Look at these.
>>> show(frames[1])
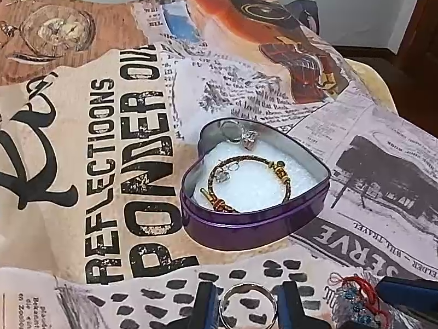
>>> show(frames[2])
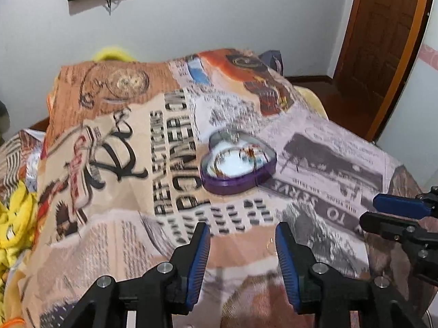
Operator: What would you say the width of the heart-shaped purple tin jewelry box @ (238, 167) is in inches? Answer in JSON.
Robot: {"value_in": 3.7}
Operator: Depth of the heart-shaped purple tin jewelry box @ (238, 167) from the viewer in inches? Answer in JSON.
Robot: {"value_in": 10.8}
